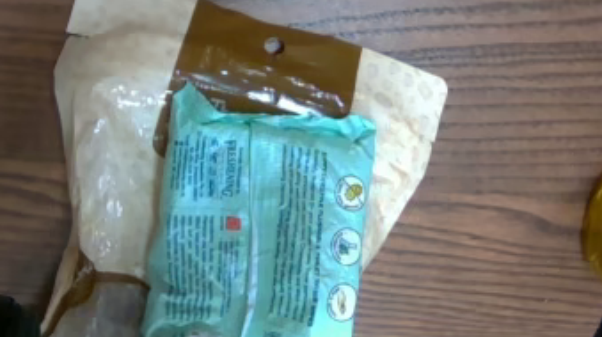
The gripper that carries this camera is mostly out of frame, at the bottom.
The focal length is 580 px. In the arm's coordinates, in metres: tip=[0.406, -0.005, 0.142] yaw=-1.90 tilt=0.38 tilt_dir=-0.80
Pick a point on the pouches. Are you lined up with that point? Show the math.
Pouches: at (253, 249)
Going straight down, the gripper lands at: (249, 187)
Error right in the picture: about 0.000 m
Error up in the picture: about -0.022 m
Picture right, in the arm's axes = (cos(yaw), sin(yaw)) = (cos(-1.90), sin(-1.90)) = (-0.323, -0.946)
Picture up, in the arm's axes = (-sin(yaw), cos(yaw)) = (0.946, -0.323)
Move = error right * picture right + error up * picture up = 0.000 * (-0.323, -0.946) + (-0.022) * (0.946, -0.323) = (-0.021, 0.007) m
New position = tip + move = (0.406, -0.005) + (-0.021, 0.007) = (0.385, 0.002) m
Distance to move = sqrt((-0.021)^2 + 0.007^2) = 0.022 m
Lined up (within 0.02 m)? 0.022 >= 0.02, so no
